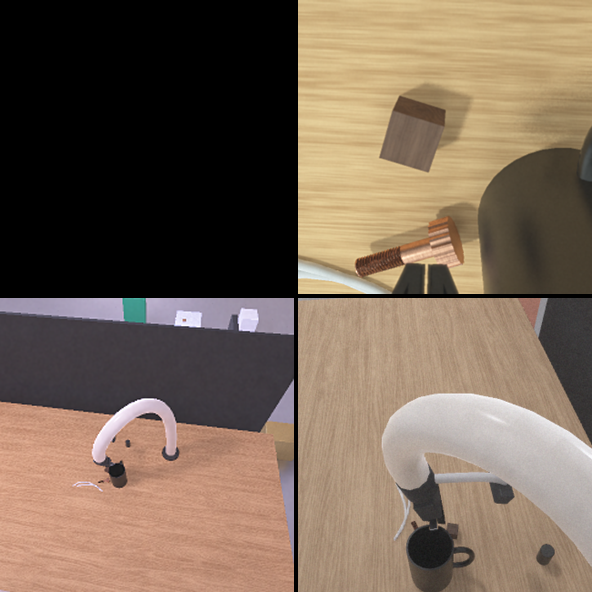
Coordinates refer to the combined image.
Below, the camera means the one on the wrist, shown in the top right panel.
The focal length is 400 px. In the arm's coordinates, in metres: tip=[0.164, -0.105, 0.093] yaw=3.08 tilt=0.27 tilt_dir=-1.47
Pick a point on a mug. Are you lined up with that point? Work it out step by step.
Mug: at (590, 216)
Where the gripper would land: (437, 159)
Error right in the image ≈ 0.053 m
Error up in the image ≈ 0.009 m (measured in the arm's xy plane; from this camera angle, the point appears below the landing spot)
Image right, in the arm's axes = (cos(yaw), sin(yaw)) = (cos(3.08), sin(3.08)) = (-0.998, 0.062)
Image up, in the arm's axes = (-sin(yaw), cos(yaw)) = (-0.062, -0.998)
Move = error right × image right + error up × image up = 0.053 × (-0.998, 0.062) + 0.009 × (-0.062, -0.998) = (-0.053, -0.006) m
New position = tip + move = (0.164, -0.105) + (-0.053, -0.006) = (0.111, -0.111) m
Distance to move = √((-0.053)² + (-0.006)²) = 0.053 m
Lined up (within 0.02 m)? 0.053 ≥ 0.02, so no
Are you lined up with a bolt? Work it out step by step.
Bolt: at (436, 246)
Where the gripper would land: (437, 159)
Error right in the image ≈ 0.001 m
Error up in the image ≈ -0.034 m
Image right, in the arm's axes = (cos(yaw), sin(yaw)) = (cos(3.08), sin(3.08)) = (-0.998, 0.062)
Image up, in the arm's axes = (-sin(yaw), cos(yaw)) = (-0.062, -0.998)
Move = error right × image right + error up × image up = 0.001 × (-0.998, 0.062) + (-0.034) × (-0.062, -0.998) = (0.001, 0.034) m
New position = tip + move = (0.164, -0.105) + (0.001, 0.034) = (0.165, -0.071) m
Distance to move = √(0.001² + 0.034²) = 0.034 m
Lined up (within 0.02 m)? 0.034 ≥ 0.02, so no
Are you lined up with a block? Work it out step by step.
Block: at (413, 134)
Where the gripper would land: (437, 159)
Error right in the image ≈ -0.010 m
Error up in the image ≈ 0.021 m
Image right, in the arm's axes = (cos(yaw), sin(yaw)) = (cos(3.08), sin(3.08)) = (-0.998, 0.062)
Image up, in the arm's axes = (-sin(yaw), cos(yaw)) = (-0.062, -0.998)
Move = error right × image right + error up × image up = -0.010 × (-0.998, 0.062) + 0.021 × (-0.062, -0.998) = (0.009, -0.022) m
New position = tip + move = (0.164, -0.105) + (0.009, -0.022) = (0.173, -0.127) m
Distance to move = √(0.009² + (-0.022)²) = 0.024 m
Lined up (within 0.02 m)? 0.024 ≥ 0.02, so no
